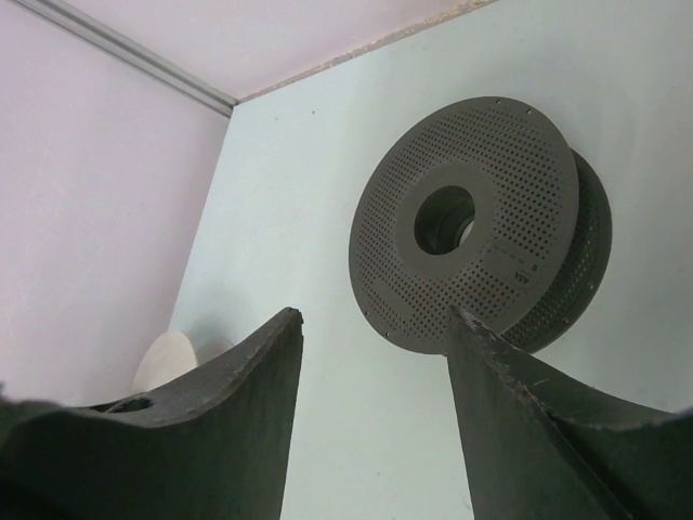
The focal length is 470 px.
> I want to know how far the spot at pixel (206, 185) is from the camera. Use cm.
Looking through the camera, the spot at pixel (206, 185) is about 89.8 centimeters away.
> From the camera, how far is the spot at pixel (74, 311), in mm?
The range from the camera to the spot at pixel (74, 311) is 763 millimeters.
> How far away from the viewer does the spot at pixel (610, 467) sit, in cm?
The estimated depth of the spot at pixel (610, 467) from the camera is 4.9 centimeters.
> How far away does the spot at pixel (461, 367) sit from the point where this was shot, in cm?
The distance between the lens and the spot at pixel (461, 367) is 12.0 centimeters.
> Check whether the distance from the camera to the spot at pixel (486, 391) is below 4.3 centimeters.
No
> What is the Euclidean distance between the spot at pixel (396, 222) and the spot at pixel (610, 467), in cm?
The spot at pixel (396, 222) and the spot at pixel (610, 467) sit about 33.4 centimeters from each other.
